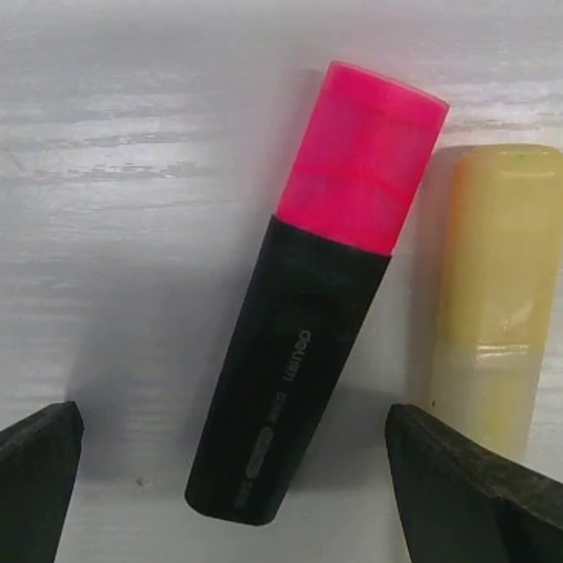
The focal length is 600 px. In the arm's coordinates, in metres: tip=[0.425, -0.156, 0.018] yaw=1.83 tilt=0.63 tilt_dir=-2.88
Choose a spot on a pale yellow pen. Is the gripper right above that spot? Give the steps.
Pale yellow pen: pixel (509, 193)
Going straight down, the gripper lands at: (233, 414)
Gap right in the picture ~ 0.055 m
Gap up in the picture ~ 0.053 m
Picture right, in the arm's axes = (cos(yaw), sin(yaw)) = (cos(1.83), sin(1.83)) = (-0.256, 0.967)
Picture up, in the arm's axes = (-sin(yaw), cos(yaw)) = (-0.967, -0.256)
Move = gap right * picture right + gap up * picture up = 0.055 * (-0.256, 0.967) + 0.053 * (-0.967, -0.256) = (-0.065, 0.040) m
Target = tip + move = (0.425, -0.156) + (-0.065, 0.040) = (0.360, -0.116) m
Length of the move = sqrt((-0.065)**2 + 0.040**2) = 0.076 m
Lined up (within 0.02 m)? 0.076 >= 0.02, so no
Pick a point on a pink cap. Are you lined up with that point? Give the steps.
Pink cap: pixel (373, 128)
Going straight down, the gripper lands at: (233, 414)
Gap right in the picture ~ 0.029 m
Gap up in the picture ~ 0.065 m
Picture right, in the arm's axes = (cos(yaw), sin(yaw)) = (cos(1.83), sin(1.83)) = (-0.256, 0.967)
Picture up, in the arm's axes = (-sin(yaw), cos(yaw)) = (-0.967, -0.256)
Move = gap right * picture right + gap up * picture up = 0.029 * (-0.256, 0.967) + 0.065 * (-0.967, -0.256) = (-0.070, 0.011) m
Target = tip + move = (0.425, -0.156) + (-0.070, 0.011) = (0.355, -0.145) m
Length of the move = sqrt((-0.070)**2 + 0.011**2) = 0.071 m
Lined up (within 0.02 m)? 0.071 >= 0.02, so no
